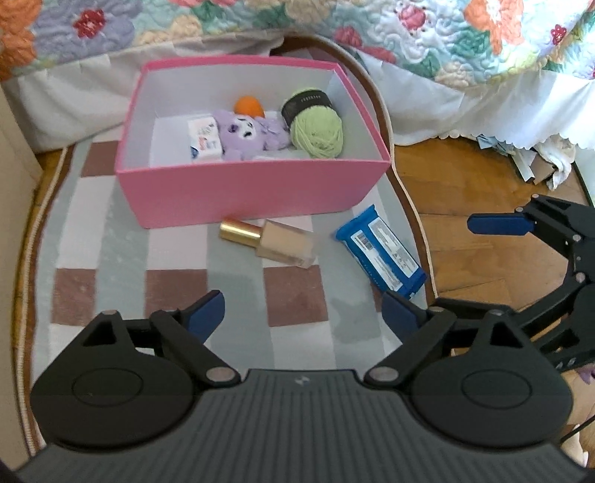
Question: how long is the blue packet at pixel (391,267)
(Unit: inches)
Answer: around 5 inches

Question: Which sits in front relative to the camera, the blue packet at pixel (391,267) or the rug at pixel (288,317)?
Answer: The rug is closer to the camera.

